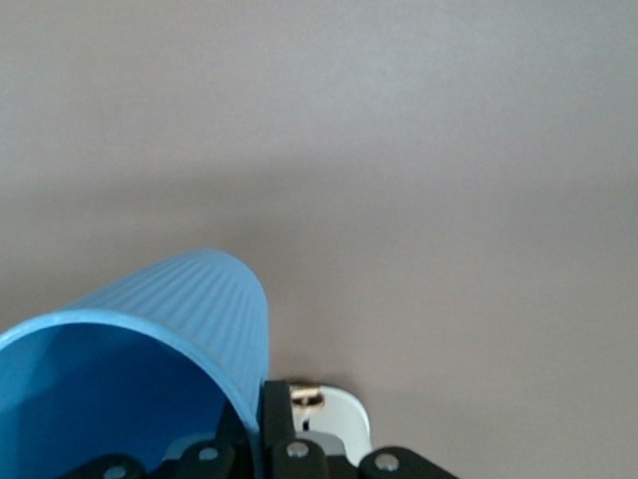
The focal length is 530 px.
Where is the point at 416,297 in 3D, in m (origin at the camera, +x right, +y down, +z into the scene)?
(0.099, 0.059, 0.554)

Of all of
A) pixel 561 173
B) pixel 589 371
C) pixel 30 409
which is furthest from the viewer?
pixel 589 371

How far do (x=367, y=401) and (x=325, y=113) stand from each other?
308mm

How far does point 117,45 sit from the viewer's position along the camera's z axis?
0.48 m

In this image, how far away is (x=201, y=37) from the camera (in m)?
0.48

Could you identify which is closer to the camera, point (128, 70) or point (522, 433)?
point (128, 70)

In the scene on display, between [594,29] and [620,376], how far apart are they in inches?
14.13

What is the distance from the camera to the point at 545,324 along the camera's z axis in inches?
22.25

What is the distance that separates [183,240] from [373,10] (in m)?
0.29

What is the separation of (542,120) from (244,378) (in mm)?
467

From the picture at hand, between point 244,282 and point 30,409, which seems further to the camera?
point 244,282

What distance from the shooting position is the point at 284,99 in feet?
1.65

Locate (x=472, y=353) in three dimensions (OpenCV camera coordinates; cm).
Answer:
(16.1, 11.9, 57.1)

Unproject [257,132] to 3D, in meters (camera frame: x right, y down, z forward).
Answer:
(-0.060, -0.104, 0.509)

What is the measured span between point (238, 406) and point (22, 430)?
78 millimetres

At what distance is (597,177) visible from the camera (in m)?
0.53

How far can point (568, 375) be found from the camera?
1.903 feet

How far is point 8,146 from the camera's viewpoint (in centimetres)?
50.4

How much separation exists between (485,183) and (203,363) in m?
0.45

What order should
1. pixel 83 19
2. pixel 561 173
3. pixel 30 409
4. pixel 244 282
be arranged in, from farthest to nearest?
pixel 561 173 > pixel 83 19 > pixel 244 282 > pixel 30 409

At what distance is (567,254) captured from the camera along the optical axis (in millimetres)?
547

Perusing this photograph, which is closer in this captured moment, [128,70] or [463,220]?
[128,70]

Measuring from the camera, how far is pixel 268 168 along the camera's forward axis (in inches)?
20.35
